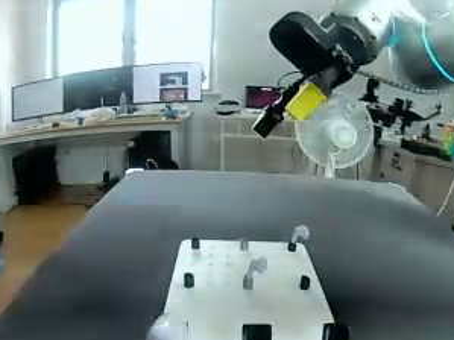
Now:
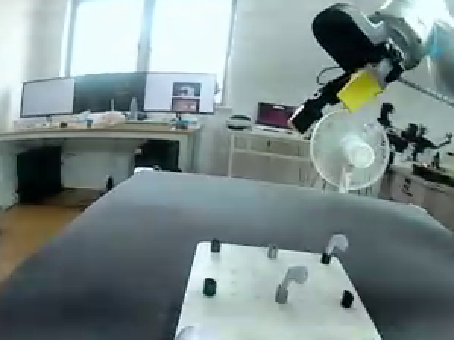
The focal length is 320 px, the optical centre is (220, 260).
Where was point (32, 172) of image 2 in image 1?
[29, 173]
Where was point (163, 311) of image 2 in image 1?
[152, 304]
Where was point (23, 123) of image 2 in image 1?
[16, 127]
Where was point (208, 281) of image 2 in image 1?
[187, 275]
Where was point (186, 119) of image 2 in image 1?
[175, 108]
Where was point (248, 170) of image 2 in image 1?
[240, 154]
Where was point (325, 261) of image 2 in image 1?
[291, 249]
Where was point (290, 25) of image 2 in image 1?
[270, 8]
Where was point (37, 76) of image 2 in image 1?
[25, 79]
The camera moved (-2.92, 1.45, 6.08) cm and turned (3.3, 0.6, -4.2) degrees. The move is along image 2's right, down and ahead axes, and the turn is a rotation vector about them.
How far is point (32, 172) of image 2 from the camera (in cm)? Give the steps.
Same point in image 1: (29, 173)
Lens distortion: too large to triangulate
Estimated depth ≈ 258.3 cm
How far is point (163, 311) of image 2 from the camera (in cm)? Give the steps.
Same point in image 1: (152, 304)
Lens distortion: small
Corrected for the turn = (152, 304) rotated by (-3.3, -0.6, 4.2) degrees = (144, 318)
Parallax in x = 144 - 163 = -19 px
Pixels from centre = 144 - 220 = -76 px
Depth = (focal length * move right - pixels from centre * move ahead) / parallax = (320 * (-2.92) - (-76) * 6.08) / (-19) = (-934.4 - (-462.08)) / (-19) = -472.32 / (-19) = 24.9 cm
